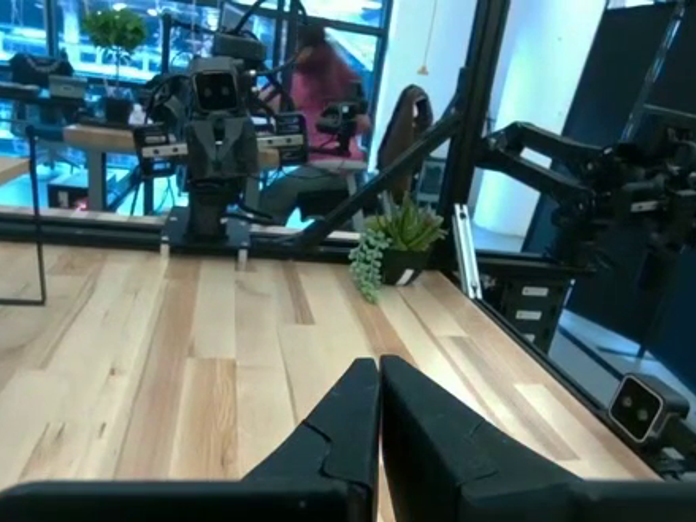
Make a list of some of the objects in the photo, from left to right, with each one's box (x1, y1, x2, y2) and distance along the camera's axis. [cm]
green potted succulent: [82, 10, 147, 124], 203.0 cm
green potted succulent: [350, 198, 446, 303], 69.3 cm
black square camera: [609, 374, 690, 446], 41.6 cm

